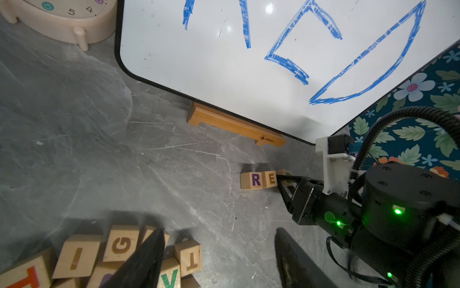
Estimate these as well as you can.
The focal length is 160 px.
Q1. What would it take, sideways and vertically, for the arm to point at the small cream clock? Reply in plain English.
A1. Needs 17.8cm to the left and 12.5cm up to point at the small cream clock.

Q2. Alignment to the wooden stand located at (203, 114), two components please: lateral and vertical. Reply in plain English.
A2. Move 2.8cm to the left and 1.9cm up.

Q3. How far forward must the end effector still travel before its fingertips come level with the wooden stand? Reply in plain English.
A3. I'd say 16.5cm.

Q4. If we only count the gripper's forward direction, how far is the small cream clock from the fingertips? Reply in plain English.
A4. 17.1cm from the fingertips.

